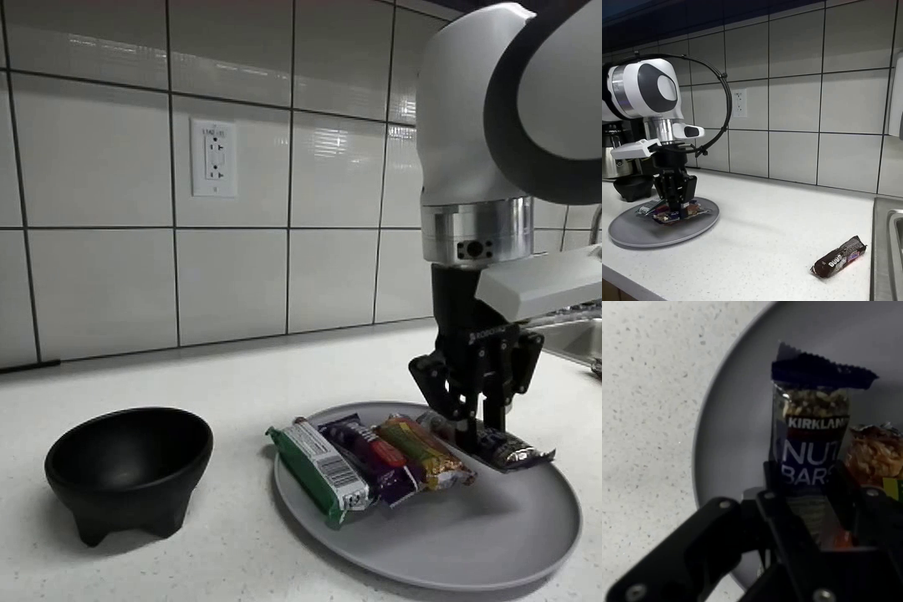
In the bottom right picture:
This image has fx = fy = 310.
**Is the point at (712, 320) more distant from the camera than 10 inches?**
nope

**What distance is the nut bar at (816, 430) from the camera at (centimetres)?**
13.4 centimetres from the camera.

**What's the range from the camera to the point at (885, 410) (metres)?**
I'd say 0.187 metres.

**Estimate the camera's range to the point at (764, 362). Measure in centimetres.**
Approximately 18.2 centimetres.

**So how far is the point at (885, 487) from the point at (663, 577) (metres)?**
0.129 metres or so.

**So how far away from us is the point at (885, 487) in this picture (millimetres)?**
The camera is 167 millimetres from the point at (885, 487).

